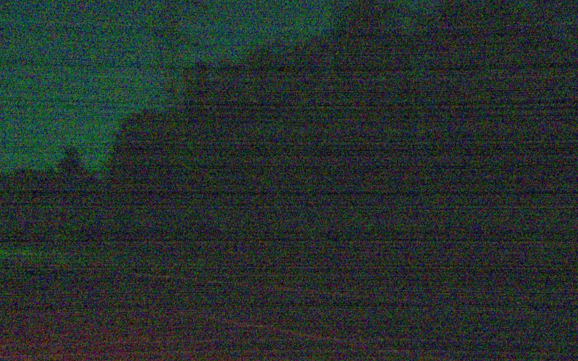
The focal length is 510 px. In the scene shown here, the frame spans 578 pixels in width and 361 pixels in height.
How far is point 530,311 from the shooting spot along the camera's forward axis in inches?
339

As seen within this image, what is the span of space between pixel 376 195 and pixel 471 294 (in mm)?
30387

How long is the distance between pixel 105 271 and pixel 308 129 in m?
29.0

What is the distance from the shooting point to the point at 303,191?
46104 millimetres

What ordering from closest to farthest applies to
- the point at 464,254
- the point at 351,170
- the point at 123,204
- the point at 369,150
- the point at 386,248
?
the point at 464,254
the point at 386,248
the point at 369,150
the point at 351,170
the point at 123,204

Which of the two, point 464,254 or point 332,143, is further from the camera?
point 332,143

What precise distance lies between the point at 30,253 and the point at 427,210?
87.4 feet

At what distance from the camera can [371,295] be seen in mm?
11330

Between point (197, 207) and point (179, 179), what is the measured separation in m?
5.92

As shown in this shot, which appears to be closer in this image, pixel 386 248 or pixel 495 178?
pixel 386 248

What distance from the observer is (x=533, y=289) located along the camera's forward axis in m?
9.18

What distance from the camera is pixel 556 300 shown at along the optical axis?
8.82 meters

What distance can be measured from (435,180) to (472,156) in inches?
132

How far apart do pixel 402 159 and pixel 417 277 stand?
26289 mm

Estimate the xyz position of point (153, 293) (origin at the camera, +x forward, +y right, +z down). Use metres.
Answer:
(12.63, -3.33, 2.72)

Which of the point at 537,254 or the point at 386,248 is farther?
the point at 386,248

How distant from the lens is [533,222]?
3086 cm

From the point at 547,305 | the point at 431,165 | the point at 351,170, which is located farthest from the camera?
the point at 351,170

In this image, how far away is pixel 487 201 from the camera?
3368 cm

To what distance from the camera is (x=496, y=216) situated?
32265 millimetres

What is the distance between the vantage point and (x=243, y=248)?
1608 cm

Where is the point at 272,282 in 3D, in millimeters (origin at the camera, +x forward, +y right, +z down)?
(14268, -446, 2823)

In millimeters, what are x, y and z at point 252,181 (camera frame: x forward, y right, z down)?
(53229, -3648, 138)
